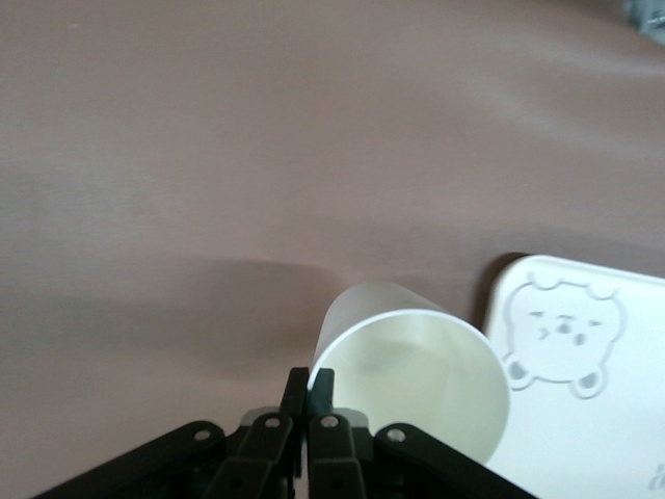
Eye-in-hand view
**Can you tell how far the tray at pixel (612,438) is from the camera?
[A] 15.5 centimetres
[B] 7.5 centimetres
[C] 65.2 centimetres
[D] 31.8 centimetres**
D

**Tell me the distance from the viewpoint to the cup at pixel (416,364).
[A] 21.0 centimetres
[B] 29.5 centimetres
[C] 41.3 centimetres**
A

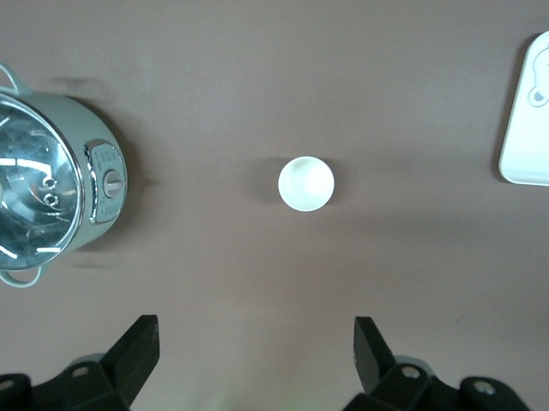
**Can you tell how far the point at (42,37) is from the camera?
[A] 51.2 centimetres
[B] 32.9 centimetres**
A

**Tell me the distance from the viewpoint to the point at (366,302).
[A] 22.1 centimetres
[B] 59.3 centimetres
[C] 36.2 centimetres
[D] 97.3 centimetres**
B

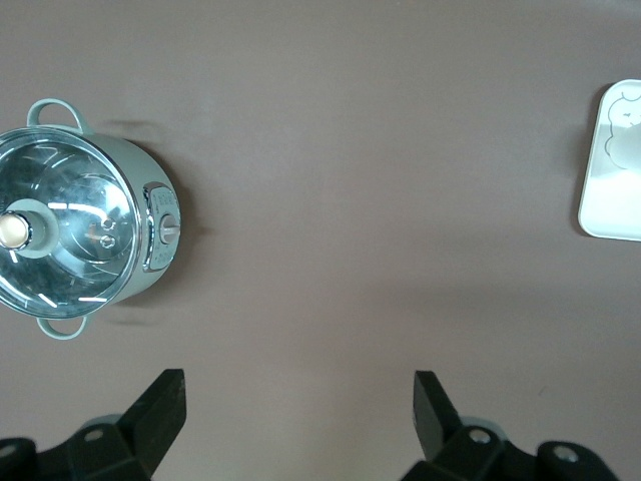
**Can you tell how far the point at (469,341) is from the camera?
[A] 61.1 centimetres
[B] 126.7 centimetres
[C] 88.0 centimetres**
A

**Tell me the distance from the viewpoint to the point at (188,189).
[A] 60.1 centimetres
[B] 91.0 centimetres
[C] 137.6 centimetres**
A

